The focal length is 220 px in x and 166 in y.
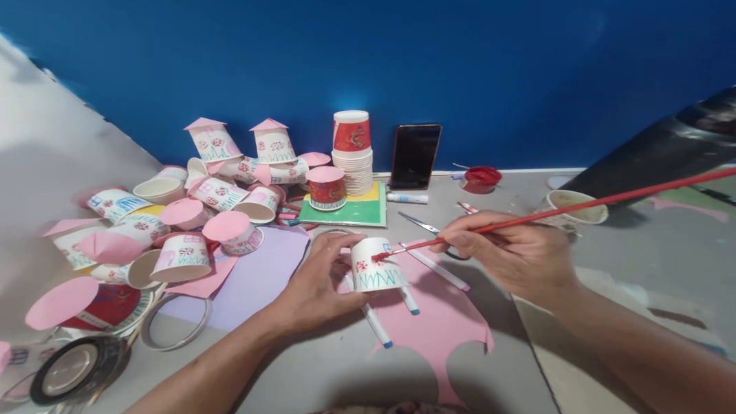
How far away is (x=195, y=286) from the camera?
29.6 centimetres

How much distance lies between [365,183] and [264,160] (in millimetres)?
190

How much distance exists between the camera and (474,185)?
0.461 metres

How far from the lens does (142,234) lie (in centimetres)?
26.6

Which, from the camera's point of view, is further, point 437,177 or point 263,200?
point 437,177

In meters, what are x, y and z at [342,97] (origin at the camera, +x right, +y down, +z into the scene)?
(-0.047, -0.269, 0.390)

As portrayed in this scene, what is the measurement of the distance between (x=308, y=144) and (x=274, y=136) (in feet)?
0.298

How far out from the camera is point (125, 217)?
0.285 metres

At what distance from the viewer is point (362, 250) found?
277mm

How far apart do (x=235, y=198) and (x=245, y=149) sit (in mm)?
133

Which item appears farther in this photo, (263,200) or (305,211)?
(305,211)

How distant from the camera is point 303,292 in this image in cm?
22.3

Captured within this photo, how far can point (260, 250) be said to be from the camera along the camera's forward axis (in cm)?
35.5

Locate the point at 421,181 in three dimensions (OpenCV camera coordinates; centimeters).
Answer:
(11.5, -7.5, 50.4)

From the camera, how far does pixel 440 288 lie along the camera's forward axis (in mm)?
330

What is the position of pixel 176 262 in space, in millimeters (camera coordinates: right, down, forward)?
(-253, 98, 265)

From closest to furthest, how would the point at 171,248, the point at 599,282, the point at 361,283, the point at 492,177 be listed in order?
the point at 361,283, the point at 171,248, the point at 599,282, the point at 492,177

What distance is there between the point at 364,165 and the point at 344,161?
4.0cm

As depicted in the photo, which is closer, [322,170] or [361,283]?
[361,283]

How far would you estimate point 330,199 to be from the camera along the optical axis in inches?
14.83

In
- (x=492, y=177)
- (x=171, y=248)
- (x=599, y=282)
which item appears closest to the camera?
(x=171, y=248)

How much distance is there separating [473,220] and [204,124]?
39.8 cm

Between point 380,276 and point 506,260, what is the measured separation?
0.390 ft
